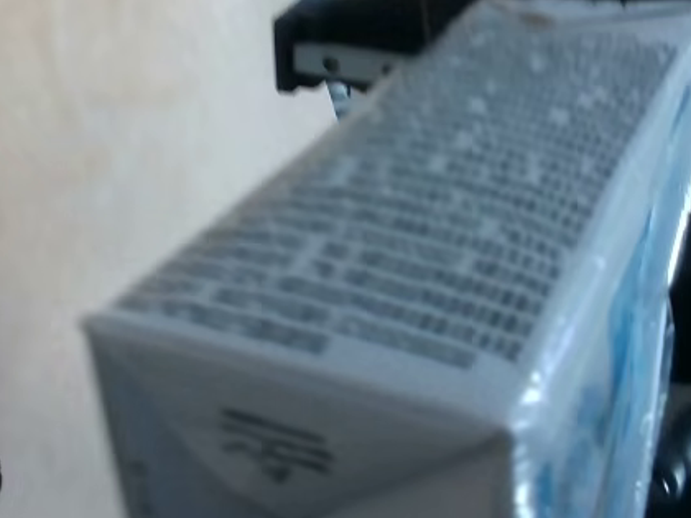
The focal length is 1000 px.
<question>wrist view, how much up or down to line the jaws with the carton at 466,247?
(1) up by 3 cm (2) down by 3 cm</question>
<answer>(1) up by 3 cm</answer>
